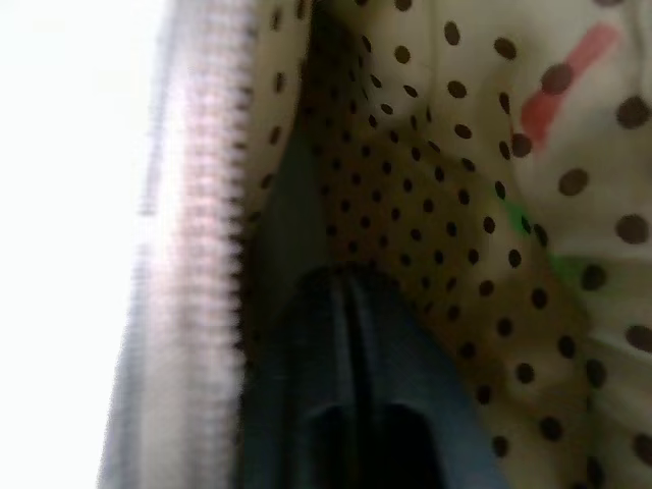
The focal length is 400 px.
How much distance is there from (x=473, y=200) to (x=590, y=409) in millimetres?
46

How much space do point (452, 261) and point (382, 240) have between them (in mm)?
22

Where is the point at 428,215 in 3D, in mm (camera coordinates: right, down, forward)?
(27, -7, 101)

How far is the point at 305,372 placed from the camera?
0.201 feet

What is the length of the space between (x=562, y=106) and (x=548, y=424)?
0.053 m

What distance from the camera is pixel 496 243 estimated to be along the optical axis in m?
0.084

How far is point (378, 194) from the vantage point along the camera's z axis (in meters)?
0.115

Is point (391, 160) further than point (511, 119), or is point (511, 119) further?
point (391, 160)

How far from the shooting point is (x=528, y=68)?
6.7 centimetres

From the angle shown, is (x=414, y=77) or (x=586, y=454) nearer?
(x=586, y=454)

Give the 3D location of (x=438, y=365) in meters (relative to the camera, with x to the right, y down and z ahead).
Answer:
(0.018, 0.019, 0.062)

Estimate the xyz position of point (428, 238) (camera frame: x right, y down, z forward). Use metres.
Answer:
(0.027, -0.002, 0.101)

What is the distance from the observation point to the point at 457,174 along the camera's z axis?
0.095m

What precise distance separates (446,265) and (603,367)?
0.038 meters

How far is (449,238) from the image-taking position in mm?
96

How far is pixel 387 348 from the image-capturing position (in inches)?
2.48

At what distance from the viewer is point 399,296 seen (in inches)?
2.93

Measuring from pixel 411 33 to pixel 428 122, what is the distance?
21 millimetres

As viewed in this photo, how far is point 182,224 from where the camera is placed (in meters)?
0.055

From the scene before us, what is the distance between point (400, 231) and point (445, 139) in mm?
26

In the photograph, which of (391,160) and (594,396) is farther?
(391,160)
